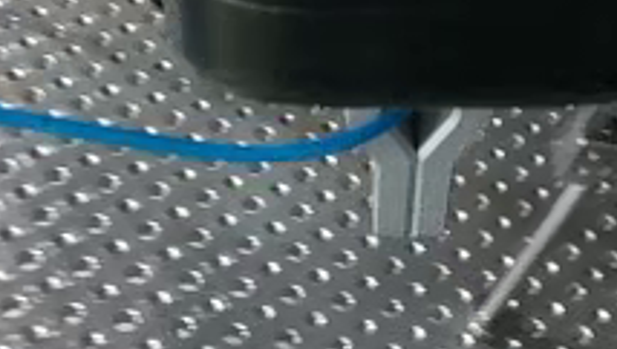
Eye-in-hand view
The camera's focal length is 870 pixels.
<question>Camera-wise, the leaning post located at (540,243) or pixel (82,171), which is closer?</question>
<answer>leaning post located at (540,243)</answer>
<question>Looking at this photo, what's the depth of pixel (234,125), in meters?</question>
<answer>0.390</answer>
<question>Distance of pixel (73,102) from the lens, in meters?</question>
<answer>0.384</answer>
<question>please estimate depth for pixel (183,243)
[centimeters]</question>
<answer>34.9</answer>
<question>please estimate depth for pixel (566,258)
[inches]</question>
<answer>15.1</answer>
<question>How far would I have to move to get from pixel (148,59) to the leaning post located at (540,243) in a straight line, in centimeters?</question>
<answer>20.0</answer>
